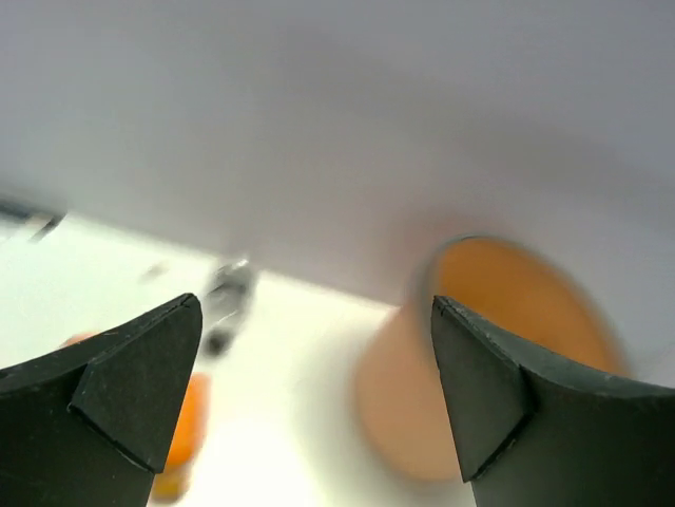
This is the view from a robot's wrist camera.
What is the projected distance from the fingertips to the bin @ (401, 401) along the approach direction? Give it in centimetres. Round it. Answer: 8 cm
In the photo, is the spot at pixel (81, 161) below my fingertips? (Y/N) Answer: N
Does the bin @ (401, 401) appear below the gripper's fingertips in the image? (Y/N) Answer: Y
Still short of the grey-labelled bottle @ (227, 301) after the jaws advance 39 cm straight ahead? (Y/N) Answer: N
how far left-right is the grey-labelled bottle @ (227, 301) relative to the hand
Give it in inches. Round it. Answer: left: 5 in
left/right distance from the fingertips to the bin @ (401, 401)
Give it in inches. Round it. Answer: right: 3 in
